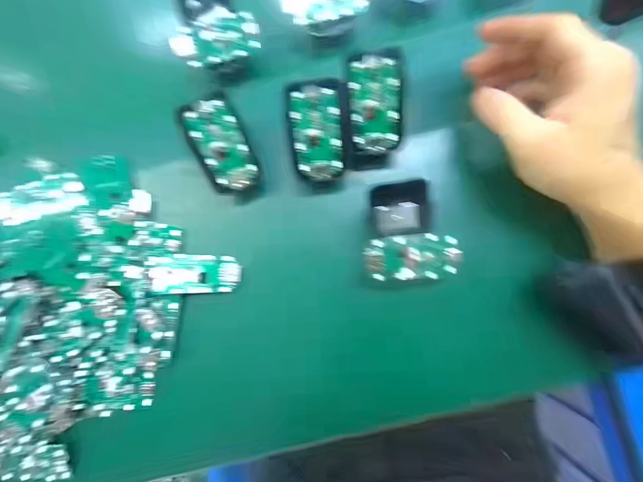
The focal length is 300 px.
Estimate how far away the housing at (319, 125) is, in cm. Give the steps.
Edge pixels: (314, 79), (319, 184)
Physical span ≈ 7.9 cm
Span in pixels = √((319 − 314)² + (184 − 79)²) = 105 px
Distance from the camera = focal length × physical span ÷ span in pixels = 300 × 7.9 ÷ 105 = 22.6 cm
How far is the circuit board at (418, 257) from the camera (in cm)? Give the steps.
Edge pixels: (362, 261), (462, 254)
Physical span ≈ 7.1 cm
Span in pixels = √((462 − 362)² + (261 − 254)²) = 100 px
Distance from the camera = focal length × physical span ÷ span in pixels = 300 × 7.1 ÷ 100 = 21.3 cm
